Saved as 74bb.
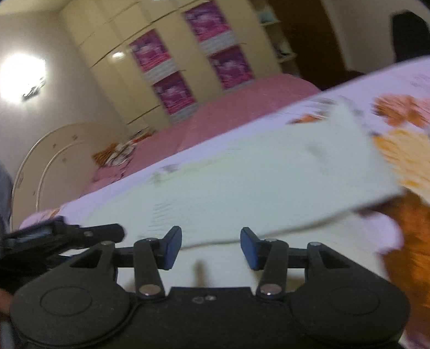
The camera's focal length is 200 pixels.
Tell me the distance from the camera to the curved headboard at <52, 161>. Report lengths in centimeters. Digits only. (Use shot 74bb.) 125.6
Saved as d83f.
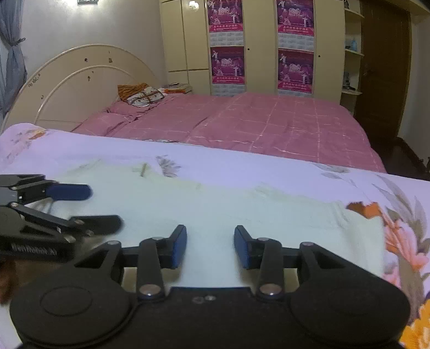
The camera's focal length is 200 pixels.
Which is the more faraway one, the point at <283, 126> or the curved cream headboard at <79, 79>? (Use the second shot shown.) curved cream headboard at <79, 79>
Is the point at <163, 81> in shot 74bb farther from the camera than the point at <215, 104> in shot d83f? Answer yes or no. yes
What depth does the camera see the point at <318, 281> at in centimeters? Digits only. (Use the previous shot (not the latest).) 5.4
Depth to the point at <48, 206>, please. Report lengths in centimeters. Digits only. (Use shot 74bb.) 111.2
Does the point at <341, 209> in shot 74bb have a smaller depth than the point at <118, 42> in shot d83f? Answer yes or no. yes
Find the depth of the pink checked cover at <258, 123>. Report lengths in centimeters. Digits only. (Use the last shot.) 104.8
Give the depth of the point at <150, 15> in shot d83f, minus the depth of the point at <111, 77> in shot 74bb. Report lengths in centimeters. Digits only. -41.8
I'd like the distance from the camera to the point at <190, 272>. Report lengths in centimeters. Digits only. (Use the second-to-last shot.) 17.4
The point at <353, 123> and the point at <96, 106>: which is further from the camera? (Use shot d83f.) point at <96, 106>
